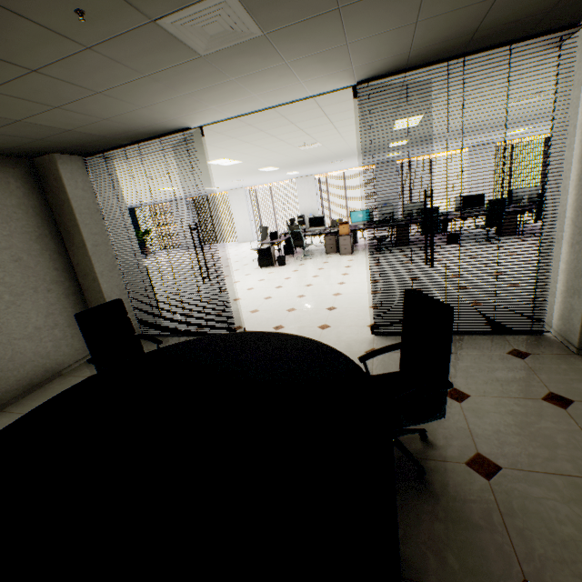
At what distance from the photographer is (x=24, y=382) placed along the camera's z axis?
383cm

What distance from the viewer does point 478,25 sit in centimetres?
229

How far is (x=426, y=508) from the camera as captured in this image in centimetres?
179

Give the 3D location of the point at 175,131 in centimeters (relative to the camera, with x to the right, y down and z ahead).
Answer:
(-152, -210, 382)

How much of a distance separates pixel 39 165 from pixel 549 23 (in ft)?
19.5

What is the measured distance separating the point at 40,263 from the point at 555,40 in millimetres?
6537

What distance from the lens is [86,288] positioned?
15.1 feet

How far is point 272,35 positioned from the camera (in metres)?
2.00

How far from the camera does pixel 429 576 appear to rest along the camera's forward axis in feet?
4.88

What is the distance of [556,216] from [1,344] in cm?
655

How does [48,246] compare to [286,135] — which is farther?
[286,135]

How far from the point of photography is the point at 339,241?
923 cm

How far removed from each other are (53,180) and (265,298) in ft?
13.0

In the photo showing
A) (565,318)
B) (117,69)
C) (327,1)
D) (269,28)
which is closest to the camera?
(327,1)

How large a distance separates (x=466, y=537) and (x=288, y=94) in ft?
12.9

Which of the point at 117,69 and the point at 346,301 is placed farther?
the point at 346,301

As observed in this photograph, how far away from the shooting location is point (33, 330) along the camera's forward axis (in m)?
3.96

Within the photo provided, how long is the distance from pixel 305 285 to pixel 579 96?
16.5 feet

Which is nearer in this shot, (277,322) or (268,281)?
(277,322)

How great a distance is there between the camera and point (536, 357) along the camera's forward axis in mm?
3016

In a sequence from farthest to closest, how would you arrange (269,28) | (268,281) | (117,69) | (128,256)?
(268,281), (128,256), (117,69), (269,28)

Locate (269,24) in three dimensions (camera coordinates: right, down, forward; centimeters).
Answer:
(-14, -171, 186)

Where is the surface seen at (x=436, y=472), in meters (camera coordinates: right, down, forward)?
(1.00, 1.25, 2.00)
